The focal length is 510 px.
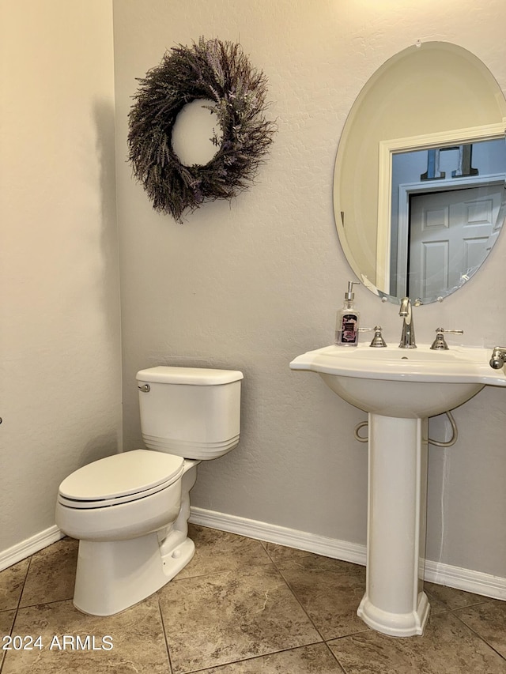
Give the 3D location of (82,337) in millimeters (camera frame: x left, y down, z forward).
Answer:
(736, 3, 2184)

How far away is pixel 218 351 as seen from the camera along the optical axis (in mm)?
2143

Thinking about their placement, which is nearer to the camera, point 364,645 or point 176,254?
point 364,645

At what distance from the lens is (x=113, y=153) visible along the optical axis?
91.6 inches

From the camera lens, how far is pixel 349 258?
184cm

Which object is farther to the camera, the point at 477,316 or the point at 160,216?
the point at 160,216

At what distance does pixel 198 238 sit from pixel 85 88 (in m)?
0.80

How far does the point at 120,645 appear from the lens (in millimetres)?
1452

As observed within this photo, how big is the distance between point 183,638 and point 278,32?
2115 millimetres

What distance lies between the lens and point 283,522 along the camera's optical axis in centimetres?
205

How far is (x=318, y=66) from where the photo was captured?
1.86 m

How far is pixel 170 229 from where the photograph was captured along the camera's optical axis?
2.22 m

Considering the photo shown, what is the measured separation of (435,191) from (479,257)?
26cm

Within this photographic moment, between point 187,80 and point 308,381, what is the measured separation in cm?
128

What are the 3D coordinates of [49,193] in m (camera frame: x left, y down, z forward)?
(0.81, -0.57, 2.01)

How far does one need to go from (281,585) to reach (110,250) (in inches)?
62.1

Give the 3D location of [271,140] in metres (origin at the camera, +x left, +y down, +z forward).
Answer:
(-0.07, -0.76, 1.96)

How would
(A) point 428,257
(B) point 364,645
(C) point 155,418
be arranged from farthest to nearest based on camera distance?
1. (C) point 155,418
2. (A) point 428,257
3. (B) point 364,645

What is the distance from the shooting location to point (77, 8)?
2123mm

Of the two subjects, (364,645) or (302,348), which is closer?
(364,645)

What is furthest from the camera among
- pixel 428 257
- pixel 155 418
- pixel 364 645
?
pixel 155 418

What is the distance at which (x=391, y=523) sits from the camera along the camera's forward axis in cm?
149

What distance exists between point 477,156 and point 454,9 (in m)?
0.48
